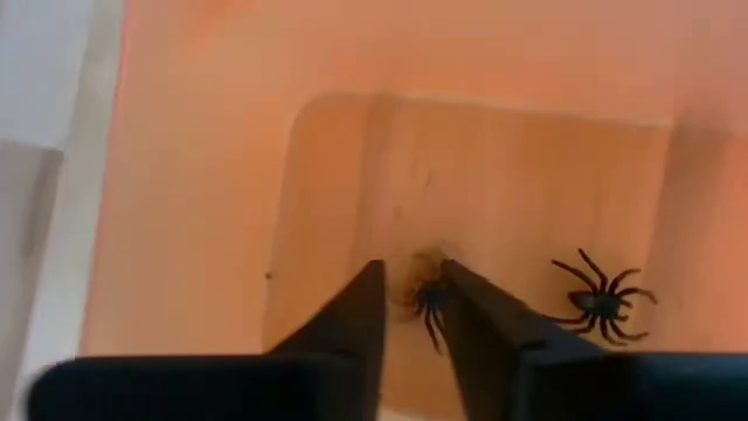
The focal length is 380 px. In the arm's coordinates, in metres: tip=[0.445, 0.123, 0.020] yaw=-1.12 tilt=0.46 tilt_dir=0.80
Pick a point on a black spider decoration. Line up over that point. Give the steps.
Black spider decoration: at (429, 299)
Going straight down, the gripper lands at: (422, 269)
Gap right in the image: about 0.002 m
Gap up in the image: about -0.011 m
Image right, in the arm's axes = (cos(yaw), sin(yaw)) = (cos(-1.12), sin(-1.12)) = (0.436, -0.900)
Image up, in the arm's axes = (-sin(yaw), cos(yaw)) = (0.900, 0.436)
Move = gap right * image right + gap up * image up = 0.002 * (0.436, -0.900) + (-0.011) * (0.900, 0.436) = (-0.009, -0.007) m
New position = tip + move = (0.445, 0.123) + (-0.009, -0.007) = (0.436, 0.116) m
Length of the move = sqrt((-0.009)^2 + (-0.007)^2) = 0.011 m
Lined up before moving (within 0.02 m)? 0.011 < 0.02, so yes
